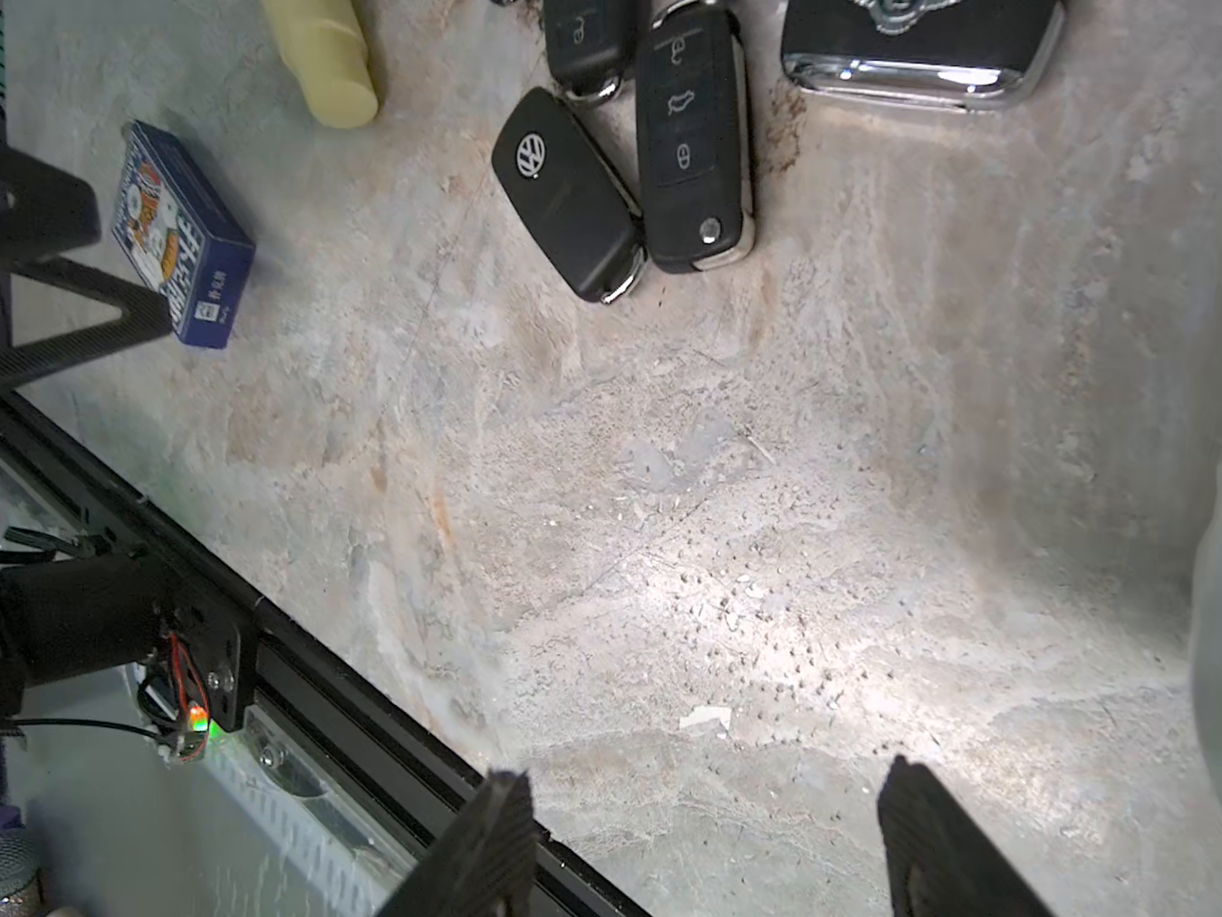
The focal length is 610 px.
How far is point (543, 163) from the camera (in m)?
0.208
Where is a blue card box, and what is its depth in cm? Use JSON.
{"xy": [180, 230], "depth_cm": 30.8}
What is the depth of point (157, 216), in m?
0.317
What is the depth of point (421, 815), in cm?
27.3
